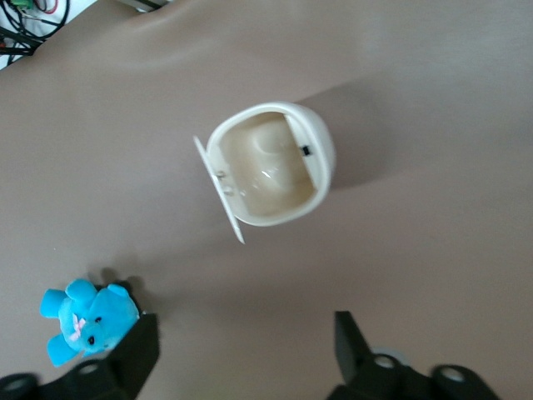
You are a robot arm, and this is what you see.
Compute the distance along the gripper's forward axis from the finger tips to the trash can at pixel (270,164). 0.331 meters.
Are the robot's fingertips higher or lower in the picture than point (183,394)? Higher.
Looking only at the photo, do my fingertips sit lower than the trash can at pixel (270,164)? Yes.
